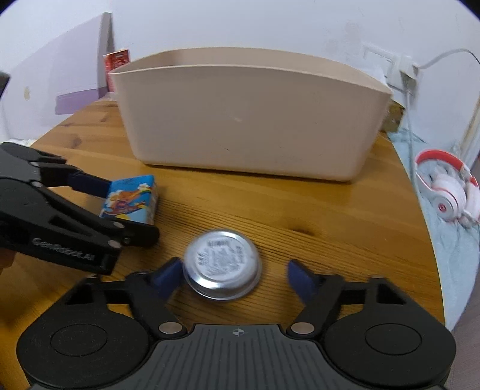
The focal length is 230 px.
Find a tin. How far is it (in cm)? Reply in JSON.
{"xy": [222, 264], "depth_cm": 14.1}
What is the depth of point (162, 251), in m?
0.170
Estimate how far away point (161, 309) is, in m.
0.067
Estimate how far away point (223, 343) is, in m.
0.052
